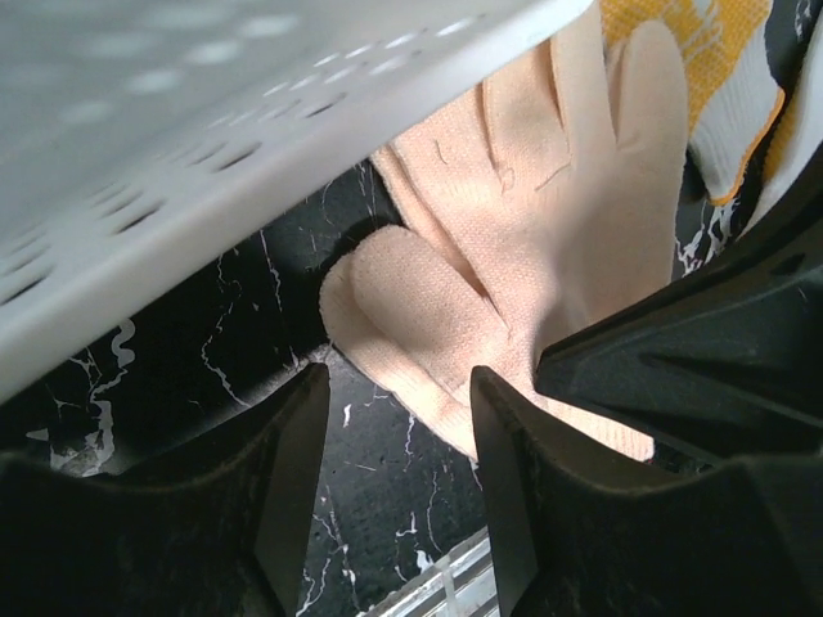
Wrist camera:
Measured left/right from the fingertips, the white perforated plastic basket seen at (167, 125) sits 5.7 cm to the left.
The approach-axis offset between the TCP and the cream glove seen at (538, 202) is 6.5 cm.
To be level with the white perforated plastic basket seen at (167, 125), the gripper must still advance 3.2 cm.
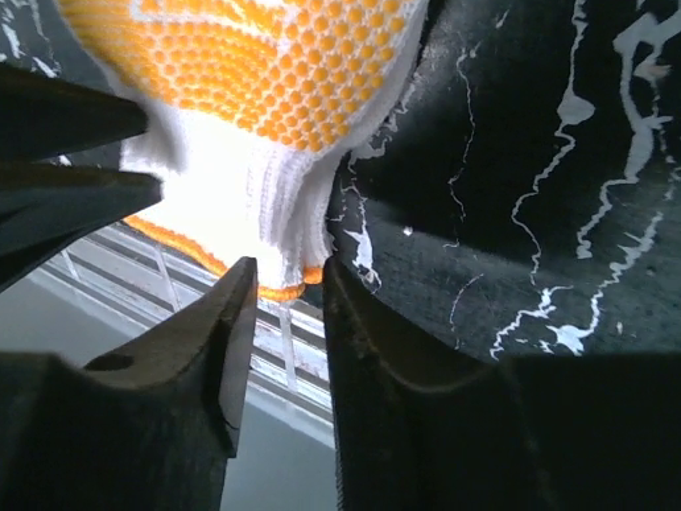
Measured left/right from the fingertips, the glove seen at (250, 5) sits 0.9 cm to the left.
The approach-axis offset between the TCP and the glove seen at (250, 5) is 3.2 cm.
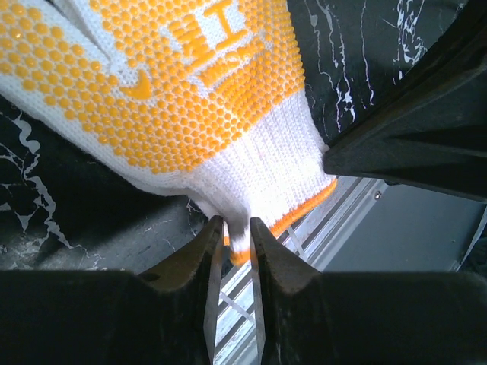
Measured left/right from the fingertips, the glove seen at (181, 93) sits 2.3 cm to the left.
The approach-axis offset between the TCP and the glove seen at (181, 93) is 2.6 cm.
